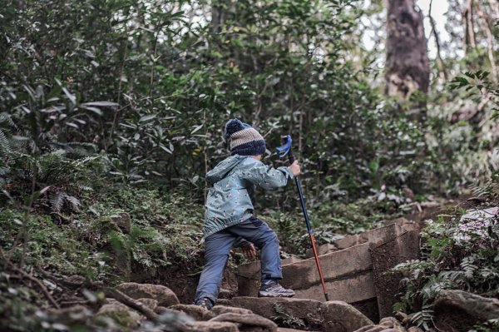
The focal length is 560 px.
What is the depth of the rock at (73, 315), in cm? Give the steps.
Opposite edges: (51, 318), (91, 312)
Real size ≈ 18.4 cm
Apparent size = √((91 − 51)² + (318 − 312)²) = 40 px
Depth = focal length × real size ÷ apparent size = 560 × 18.4 ÷ 40 = 257.6 cm
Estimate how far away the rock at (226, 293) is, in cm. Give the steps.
Opposite edges: (218, 295), (235, 295)
Real size ≈ 15.9 cm
Apparent size = 235 − 218 = 17 px
Depth = focal length × real size ÷ apparent size = 560 × 15.9 ÷ 17 = 523.8 cm
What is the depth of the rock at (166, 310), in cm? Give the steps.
Opposite edges: (155, 311), (180, 311)
Real size ≈ 15.7 cm
Apparent size = 180 − 155 = 25 px
Depth = focal length × real size ÷ apparent size = 560 × 15.7 ÷ 25 = 351.7 cm
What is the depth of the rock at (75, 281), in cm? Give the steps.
Opposite edges: (63, 281), (85, 281)
Real size ≈ 14.3 cm
Apparent size = 85 − 63 = 22 px
Depth = focal length × real size ÷ apparent size = 560 × 14.3 ÷ 22 = 364.0 cm
